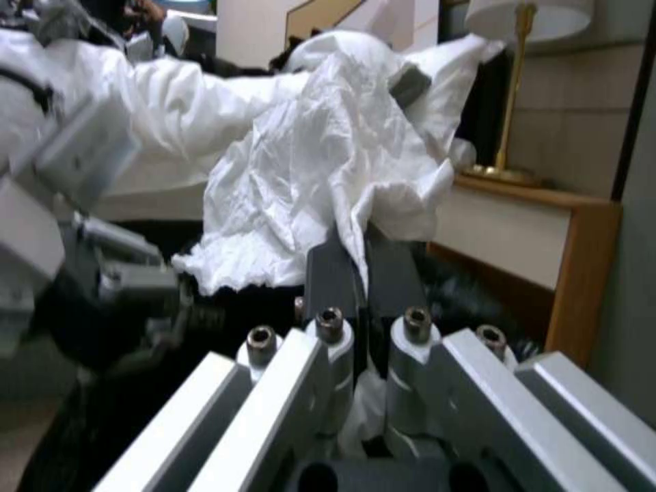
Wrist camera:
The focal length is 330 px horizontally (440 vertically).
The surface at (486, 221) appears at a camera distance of 33.7 inches.
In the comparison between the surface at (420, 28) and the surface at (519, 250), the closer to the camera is the surface at (519, 250).
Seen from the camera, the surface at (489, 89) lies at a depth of 43.3 inches.
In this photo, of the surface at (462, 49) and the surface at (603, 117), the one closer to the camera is the surface at (603, 117).
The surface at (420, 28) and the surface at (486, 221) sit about 28.7 inches from each other.
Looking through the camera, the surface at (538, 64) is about 39.1 inches away.
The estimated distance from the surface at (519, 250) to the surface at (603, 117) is 15.1 inches.
